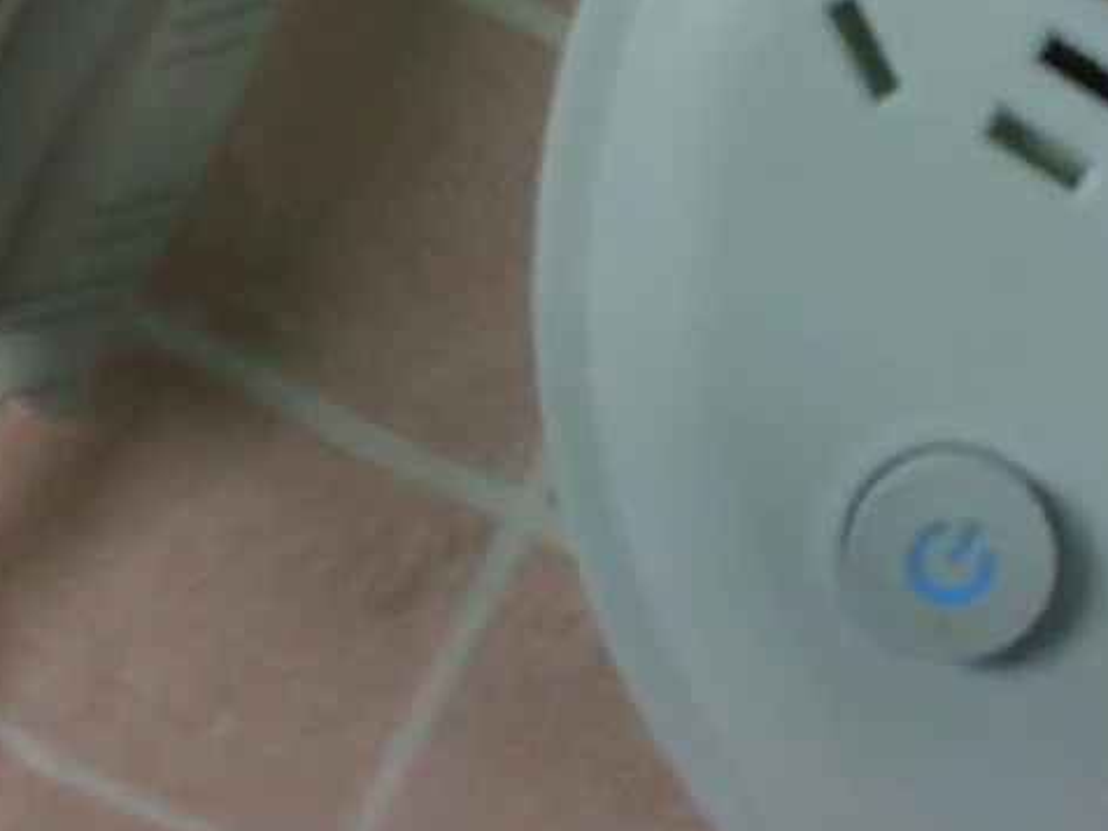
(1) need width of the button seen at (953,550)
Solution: About 1.5 cm.
